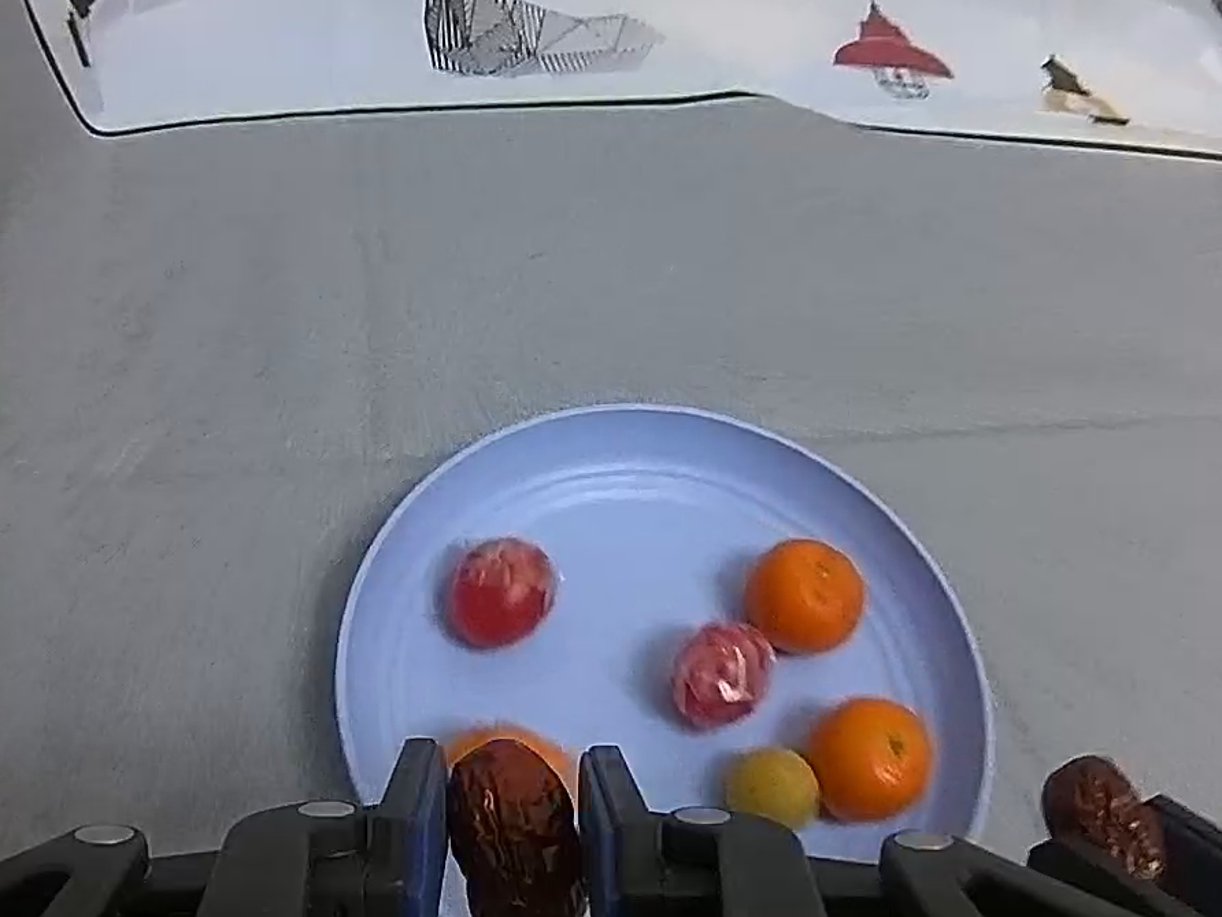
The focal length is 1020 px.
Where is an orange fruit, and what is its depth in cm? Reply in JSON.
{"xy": [803, 591], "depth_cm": 30.6}
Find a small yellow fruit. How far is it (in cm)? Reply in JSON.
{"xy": [771, 783], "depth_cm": 27.7}
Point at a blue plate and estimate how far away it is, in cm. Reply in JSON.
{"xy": [651, 505], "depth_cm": 33.8}
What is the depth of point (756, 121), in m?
0.48
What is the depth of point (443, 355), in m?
0.38
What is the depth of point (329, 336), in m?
0.38
